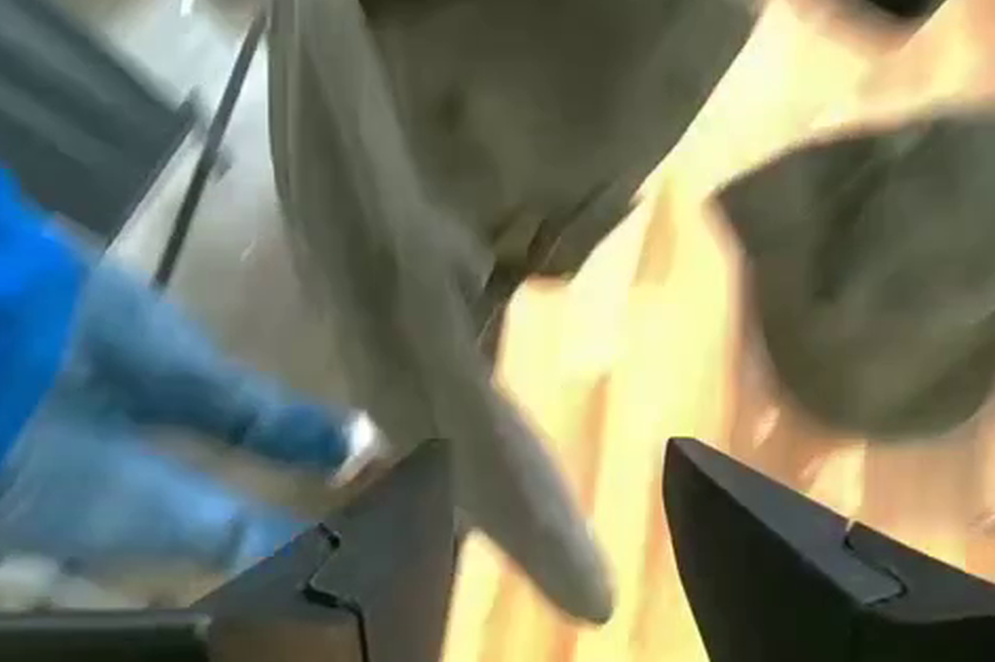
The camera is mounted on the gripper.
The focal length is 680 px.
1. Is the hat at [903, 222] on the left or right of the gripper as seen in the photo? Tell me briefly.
Right, as far as I can tell.
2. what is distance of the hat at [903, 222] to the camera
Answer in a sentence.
It's about 30.4 centimeters away.
